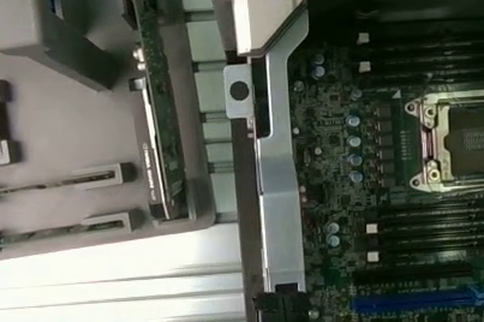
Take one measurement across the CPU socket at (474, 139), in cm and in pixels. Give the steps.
Physical size ≈ 7.5 cm
Opposite edges: (471, 90), (477, 189)
Apparent size = √((477 - 471)² + (189 - 90)²) = 99 px
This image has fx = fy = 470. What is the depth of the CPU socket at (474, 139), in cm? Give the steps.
Depth = focal length × physical size / apparent size = 470 × 7.5 / 99 = 35.6 cm
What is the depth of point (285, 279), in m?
0.205
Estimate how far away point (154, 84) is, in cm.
29.4
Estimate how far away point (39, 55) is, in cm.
24.5
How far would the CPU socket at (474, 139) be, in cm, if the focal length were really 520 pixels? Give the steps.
Depth = focal length × physical size / apparent size = 520 × 7.5 / 99 = 39.4 cm
